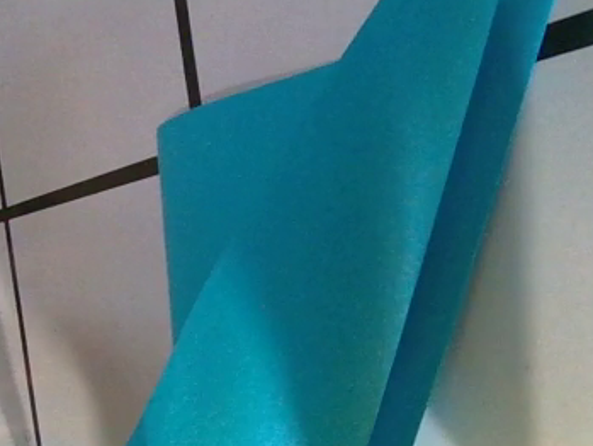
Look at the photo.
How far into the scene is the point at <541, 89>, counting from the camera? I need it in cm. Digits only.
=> 8
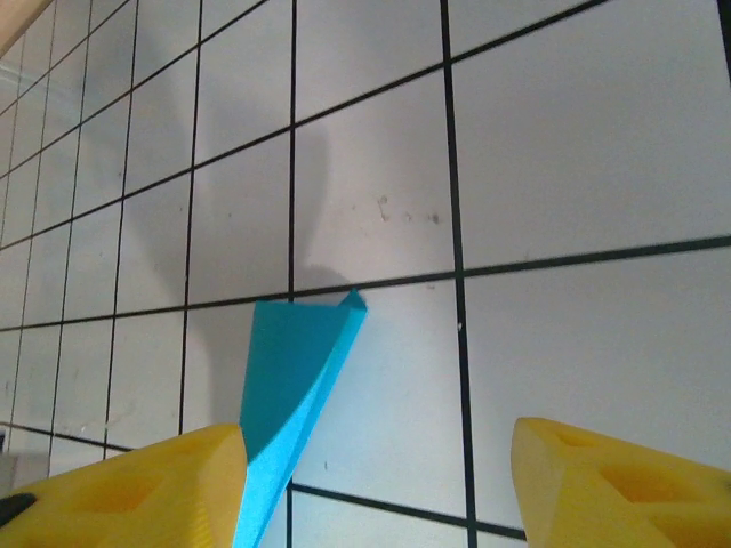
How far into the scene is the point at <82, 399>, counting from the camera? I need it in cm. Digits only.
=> 38
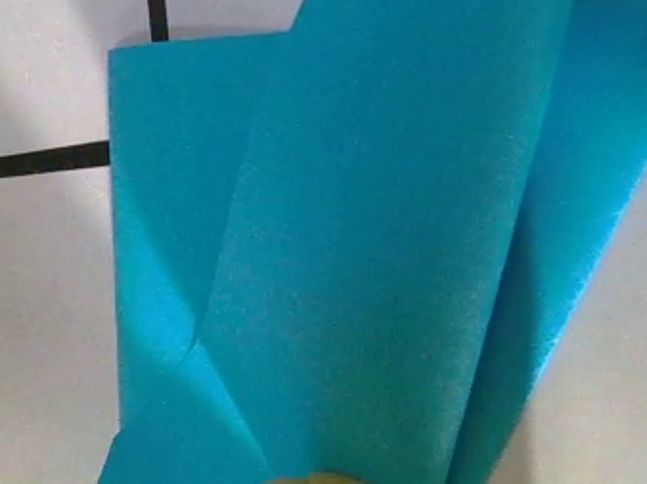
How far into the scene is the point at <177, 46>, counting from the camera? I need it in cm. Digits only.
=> 10
